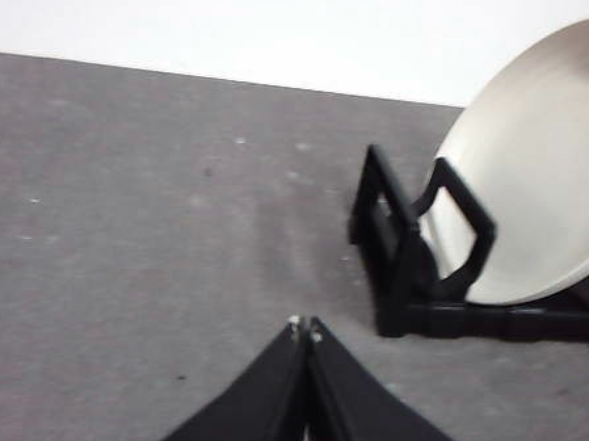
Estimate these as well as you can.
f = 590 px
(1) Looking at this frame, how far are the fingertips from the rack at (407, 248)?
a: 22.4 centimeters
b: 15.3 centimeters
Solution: a
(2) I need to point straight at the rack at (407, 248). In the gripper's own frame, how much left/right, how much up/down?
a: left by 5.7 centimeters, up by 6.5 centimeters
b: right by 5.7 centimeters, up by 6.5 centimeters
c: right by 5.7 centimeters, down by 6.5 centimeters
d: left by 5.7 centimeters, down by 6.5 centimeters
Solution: c
